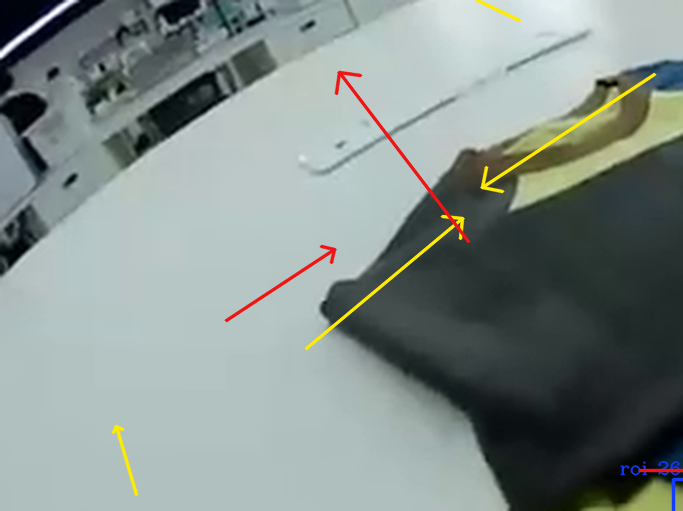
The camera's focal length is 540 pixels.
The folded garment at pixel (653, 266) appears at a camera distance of 17.0 cm.
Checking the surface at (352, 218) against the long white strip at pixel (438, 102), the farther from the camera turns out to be the long white strip at pixel (438, 102).
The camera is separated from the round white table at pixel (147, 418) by 26.3 cm.
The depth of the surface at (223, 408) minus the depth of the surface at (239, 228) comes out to -16.3 cm.
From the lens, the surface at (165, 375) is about 28.7 cm away.
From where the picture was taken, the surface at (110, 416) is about 28.7 cm away.
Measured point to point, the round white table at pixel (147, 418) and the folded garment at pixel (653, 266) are 25.0 cm apart.
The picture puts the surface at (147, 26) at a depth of 565.7 cm.
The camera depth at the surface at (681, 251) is 16.9 cm.
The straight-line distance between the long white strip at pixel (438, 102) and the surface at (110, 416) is 32.9 cm.
